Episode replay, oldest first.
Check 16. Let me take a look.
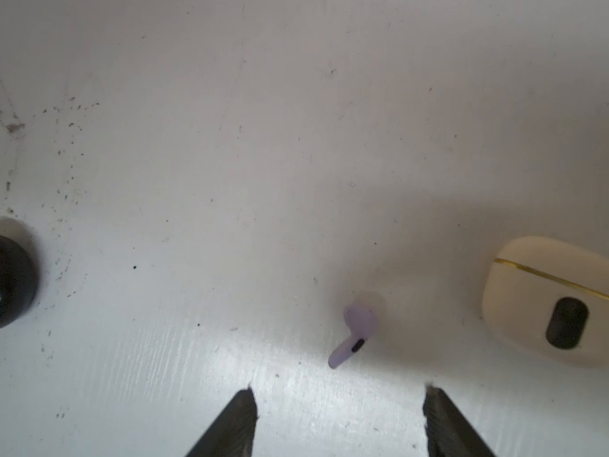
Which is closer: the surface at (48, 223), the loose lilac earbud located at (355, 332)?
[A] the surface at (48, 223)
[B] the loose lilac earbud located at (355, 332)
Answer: B
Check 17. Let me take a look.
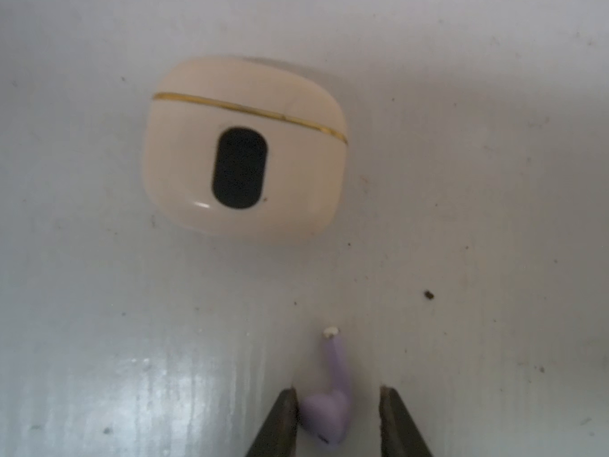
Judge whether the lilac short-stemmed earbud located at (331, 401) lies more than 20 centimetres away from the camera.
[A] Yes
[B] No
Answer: B
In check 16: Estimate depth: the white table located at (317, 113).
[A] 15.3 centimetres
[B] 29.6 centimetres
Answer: A
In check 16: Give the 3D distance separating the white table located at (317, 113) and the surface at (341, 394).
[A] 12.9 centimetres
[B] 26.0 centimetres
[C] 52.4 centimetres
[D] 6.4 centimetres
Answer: A
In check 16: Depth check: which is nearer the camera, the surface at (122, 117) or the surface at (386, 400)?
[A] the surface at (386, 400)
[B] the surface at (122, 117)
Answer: A
